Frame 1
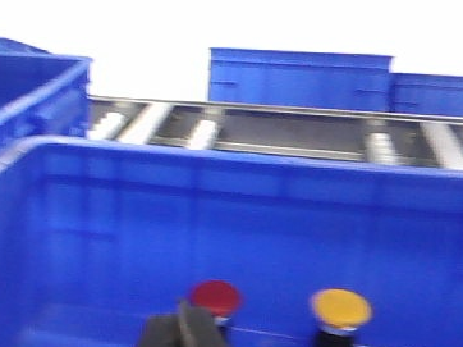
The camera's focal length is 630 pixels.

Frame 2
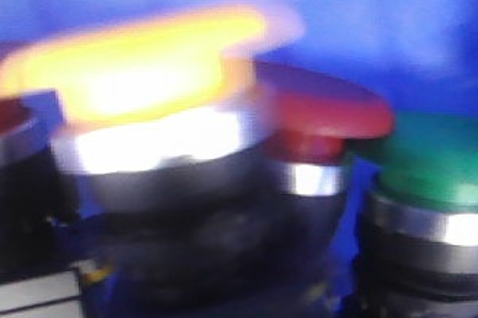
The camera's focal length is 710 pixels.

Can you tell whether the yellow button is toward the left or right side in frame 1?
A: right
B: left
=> A
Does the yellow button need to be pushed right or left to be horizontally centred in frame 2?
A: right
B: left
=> A
